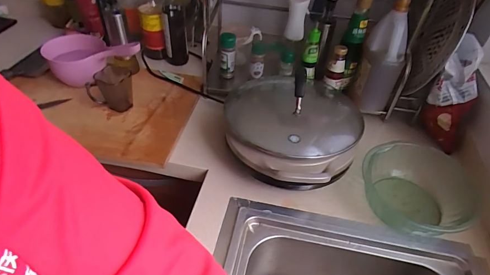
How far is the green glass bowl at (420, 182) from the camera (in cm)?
65.6
